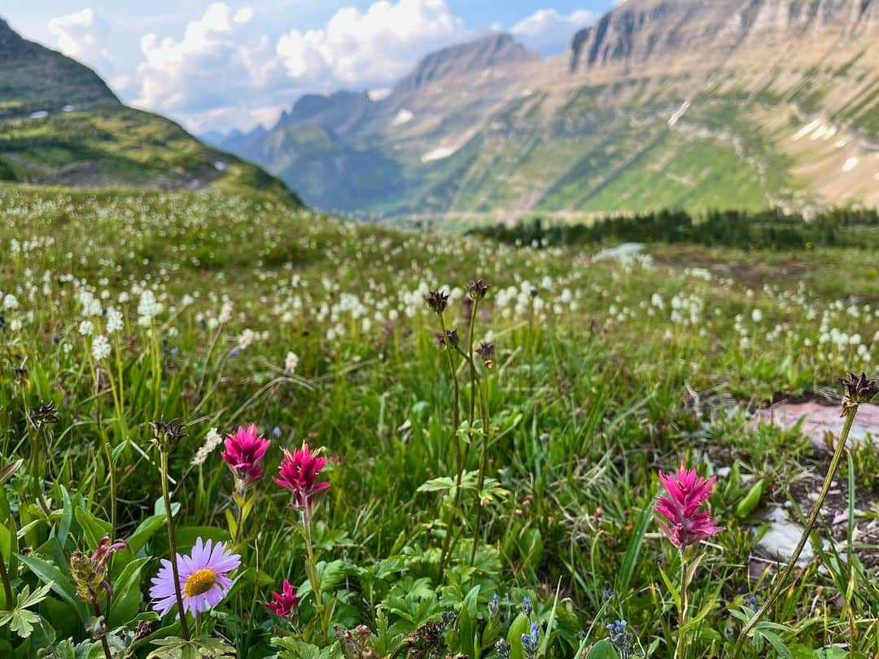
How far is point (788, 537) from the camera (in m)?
0.669
